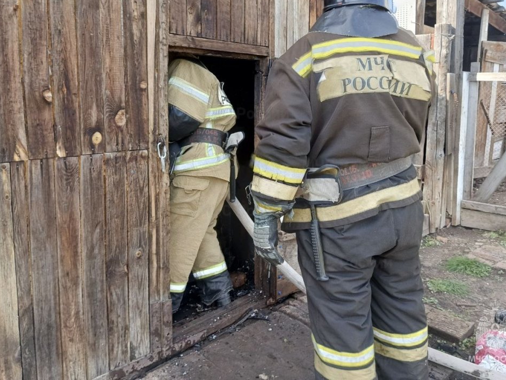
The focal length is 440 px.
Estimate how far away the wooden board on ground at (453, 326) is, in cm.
335.0
